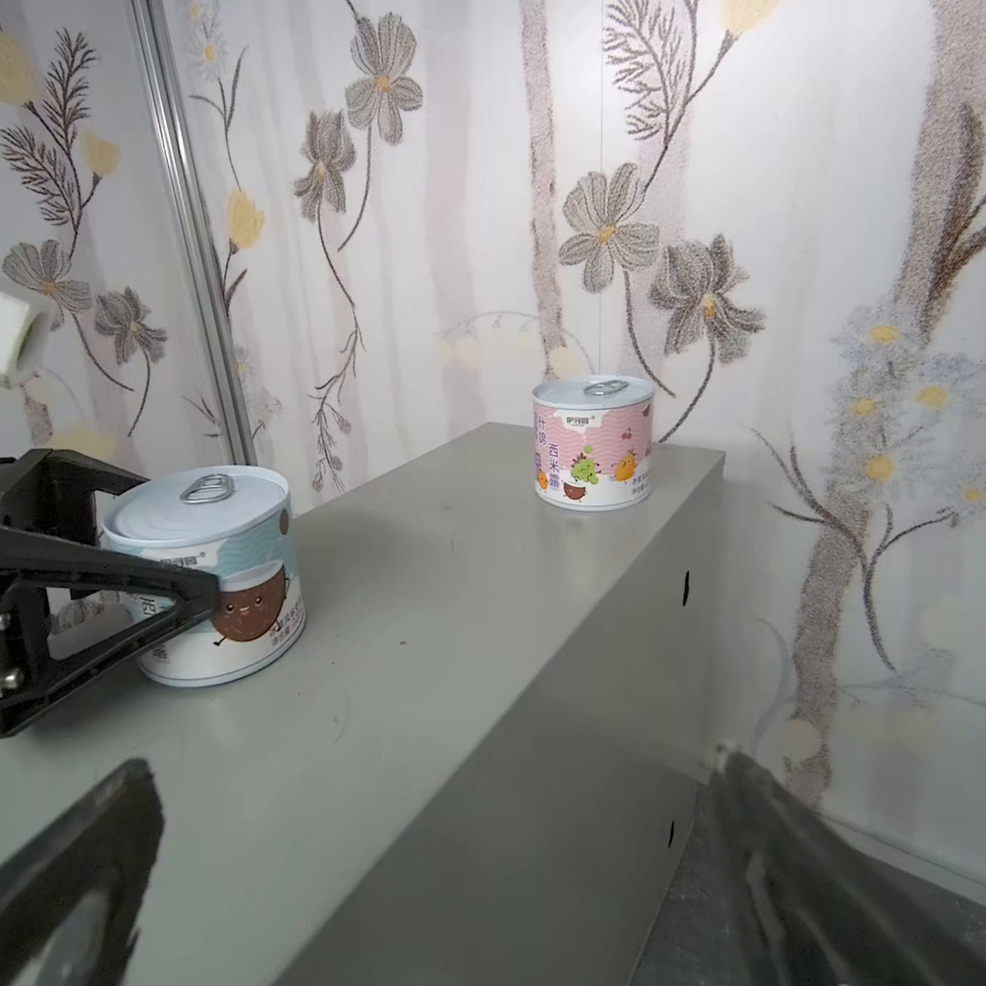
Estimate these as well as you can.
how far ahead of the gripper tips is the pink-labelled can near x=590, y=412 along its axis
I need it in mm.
238 millimetres
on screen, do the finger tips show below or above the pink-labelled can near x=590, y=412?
Below
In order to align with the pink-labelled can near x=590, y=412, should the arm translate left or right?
Right
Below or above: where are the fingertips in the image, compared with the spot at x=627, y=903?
Above
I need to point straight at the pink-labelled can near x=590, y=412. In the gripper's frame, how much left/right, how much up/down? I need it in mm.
Right by 93 millimetres, down by 28 millimetres
